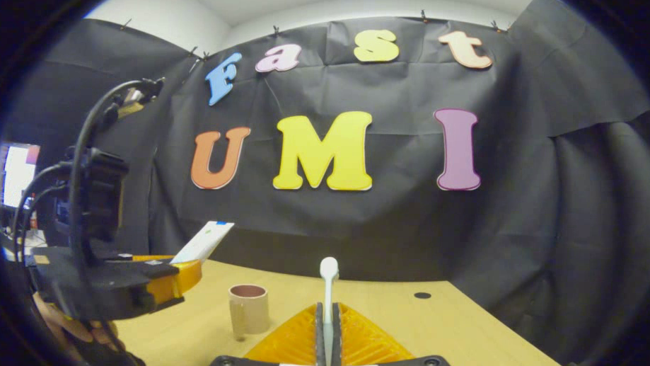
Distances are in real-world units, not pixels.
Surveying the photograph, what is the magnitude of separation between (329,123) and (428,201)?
1.549 ft

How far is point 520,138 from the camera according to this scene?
54.7cm

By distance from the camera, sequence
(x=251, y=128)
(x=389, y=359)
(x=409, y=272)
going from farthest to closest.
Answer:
(x=251, y=128) > (x=409, y=272) > (x=389, y=359)

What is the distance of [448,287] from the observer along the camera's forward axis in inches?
23.48

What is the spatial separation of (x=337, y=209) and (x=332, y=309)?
64.4 cm

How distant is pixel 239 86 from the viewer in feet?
3.32

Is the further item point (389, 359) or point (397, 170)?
point (397, 170)

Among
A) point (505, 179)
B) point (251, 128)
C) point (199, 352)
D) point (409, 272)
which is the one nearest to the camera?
point (199, 352)

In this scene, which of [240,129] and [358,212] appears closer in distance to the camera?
[358,212]

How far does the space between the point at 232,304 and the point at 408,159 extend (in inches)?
26.24

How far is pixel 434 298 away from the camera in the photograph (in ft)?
1.70

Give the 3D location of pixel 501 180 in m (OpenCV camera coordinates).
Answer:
(0.584, -0.024, 0.581)

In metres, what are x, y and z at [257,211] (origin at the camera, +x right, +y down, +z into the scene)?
(-0.263, 0.120, 0.837)

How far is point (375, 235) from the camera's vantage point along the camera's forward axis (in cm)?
71.6

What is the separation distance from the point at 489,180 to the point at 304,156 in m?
0.66

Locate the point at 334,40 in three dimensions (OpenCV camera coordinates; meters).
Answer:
(0.040, -0.793, 0.897)

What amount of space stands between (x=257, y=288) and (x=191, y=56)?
5.649ft

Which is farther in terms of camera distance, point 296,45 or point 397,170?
point 296,45

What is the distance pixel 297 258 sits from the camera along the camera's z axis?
777 mm

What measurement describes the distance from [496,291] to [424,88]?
2.915 ft

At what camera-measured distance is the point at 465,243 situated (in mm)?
646

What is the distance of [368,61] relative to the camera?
0.83 meters

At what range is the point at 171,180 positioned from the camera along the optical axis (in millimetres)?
978
